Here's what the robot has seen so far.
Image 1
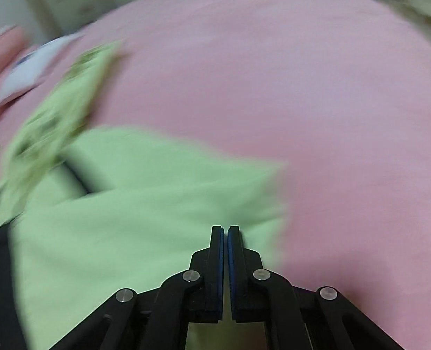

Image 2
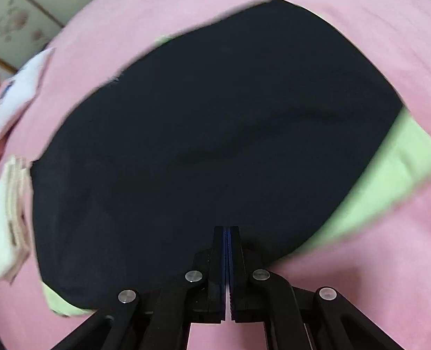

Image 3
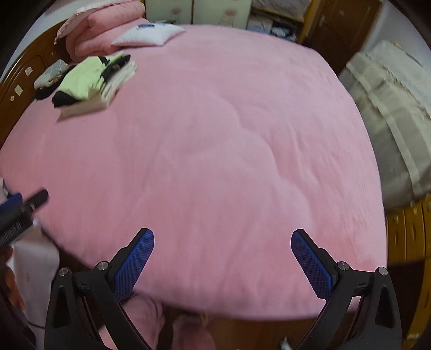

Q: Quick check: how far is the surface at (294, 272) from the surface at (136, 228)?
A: 0.380 metres
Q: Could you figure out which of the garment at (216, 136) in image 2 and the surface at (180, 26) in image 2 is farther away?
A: the surface at (180, 26) in image 2
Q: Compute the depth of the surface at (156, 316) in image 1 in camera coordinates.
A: 0.047 metres
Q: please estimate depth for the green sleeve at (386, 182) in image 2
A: 0.117 metres
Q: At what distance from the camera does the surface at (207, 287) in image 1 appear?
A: 0.063 metres
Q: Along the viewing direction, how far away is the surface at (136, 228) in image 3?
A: 0.330 metres
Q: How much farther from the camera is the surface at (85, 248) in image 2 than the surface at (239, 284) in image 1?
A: 0.116 metres
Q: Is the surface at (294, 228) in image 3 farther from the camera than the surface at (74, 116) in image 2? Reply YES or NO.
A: YES
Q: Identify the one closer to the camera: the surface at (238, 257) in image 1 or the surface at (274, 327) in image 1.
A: the surface at (274, 327) in image 1
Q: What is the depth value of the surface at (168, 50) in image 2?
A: 0.210 metres
